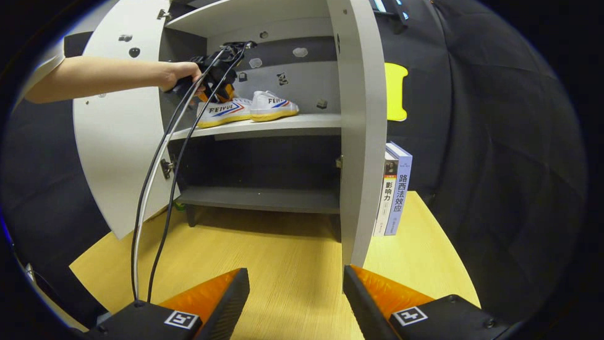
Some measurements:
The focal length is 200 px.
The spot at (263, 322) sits twenty-five centimetres from the camera.
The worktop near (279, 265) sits forty centimetres from the camera.
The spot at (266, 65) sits fifty-nine centimetres from the camera.
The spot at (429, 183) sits ninety-one centimetres from the camera.
